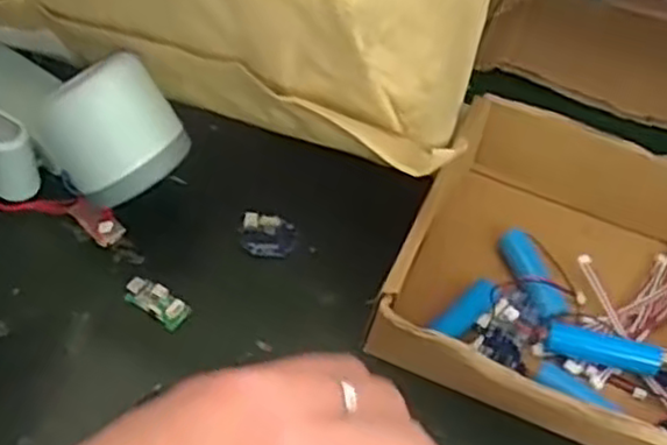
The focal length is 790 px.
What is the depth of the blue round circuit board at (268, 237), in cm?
39.7
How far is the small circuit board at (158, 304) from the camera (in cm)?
37.4
